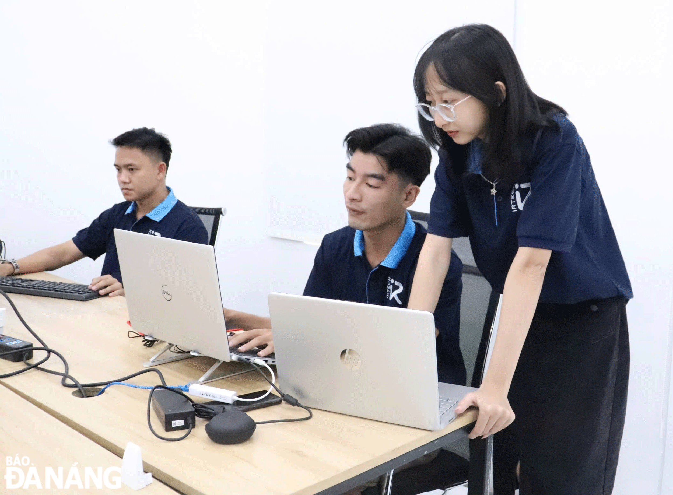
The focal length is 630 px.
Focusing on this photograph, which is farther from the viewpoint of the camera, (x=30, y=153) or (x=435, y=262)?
(x=30, y=153)

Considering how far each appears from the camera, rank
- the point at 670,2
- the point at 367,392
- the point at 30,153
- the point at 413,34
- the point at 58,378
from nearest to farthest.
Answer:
the point at 367,392 → the point at 58,378 → the point at 670,2 → the point at 413,34 → the point at 30,153

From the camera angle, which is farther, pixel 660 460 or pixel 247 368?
pixel 660 460

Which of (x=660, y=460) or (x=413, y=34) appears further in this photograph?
(x=413, y=34)

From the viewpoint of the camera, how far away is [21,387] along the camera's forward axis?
1277 millimetres

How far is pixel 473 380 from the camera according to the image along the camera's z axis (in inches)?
60.2

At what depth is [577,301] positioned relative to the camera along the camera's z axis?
1301mm

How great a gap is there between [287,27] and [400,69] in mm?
848

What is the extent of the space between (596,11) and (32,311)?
1956 millimetres

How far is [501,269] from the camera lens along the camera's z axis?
1420 millimetres

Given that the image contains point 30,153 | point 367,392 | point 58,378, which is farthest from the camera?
point 30,153

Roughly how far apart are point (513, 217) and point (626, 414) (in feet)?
3.26

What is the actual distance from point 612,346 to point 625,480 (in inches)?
36.8

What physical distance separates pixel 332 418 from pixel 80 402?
0.49 meters

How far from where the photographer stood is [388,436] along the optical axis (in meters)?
1.06

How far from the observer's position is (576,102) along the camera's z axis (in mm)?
2025

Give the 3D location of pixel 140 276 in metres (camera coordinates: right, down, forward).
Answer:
(-0.45, 0.07, 1.45)

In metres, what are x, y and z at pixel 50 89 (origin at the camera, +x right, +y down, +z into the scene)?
(-1.38, -0.76, 3.03)

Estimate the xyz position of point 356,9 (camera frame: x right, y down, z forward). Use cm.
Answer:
(9, -106, 279)

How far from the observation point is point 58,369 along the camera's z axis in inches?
54.9

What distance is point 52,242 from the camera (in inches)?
123

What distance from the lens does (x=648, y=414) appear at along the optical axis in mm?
1950

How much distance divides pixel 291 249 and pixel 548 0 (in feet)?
5.71
